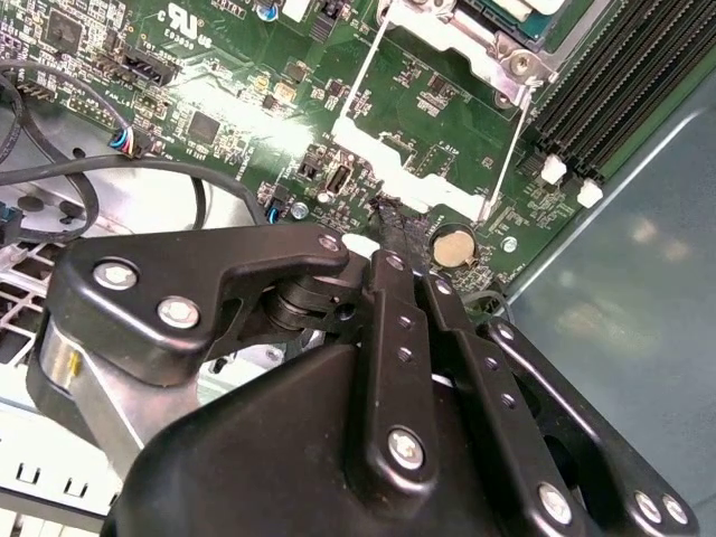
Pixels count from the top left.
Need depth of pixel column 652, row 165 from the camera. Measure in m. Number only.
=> 0.180
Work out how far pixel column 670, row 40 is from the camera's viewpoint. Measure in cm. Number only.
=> 16.4
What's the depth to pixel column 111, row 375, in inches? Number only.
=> 2.7
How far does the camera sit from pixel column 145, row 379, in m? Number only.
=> 0.069
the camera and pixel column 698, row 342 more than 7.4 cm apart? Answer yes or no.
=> Yes.
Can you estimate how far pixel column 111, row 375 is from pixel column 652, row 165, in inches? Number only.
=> 8.0
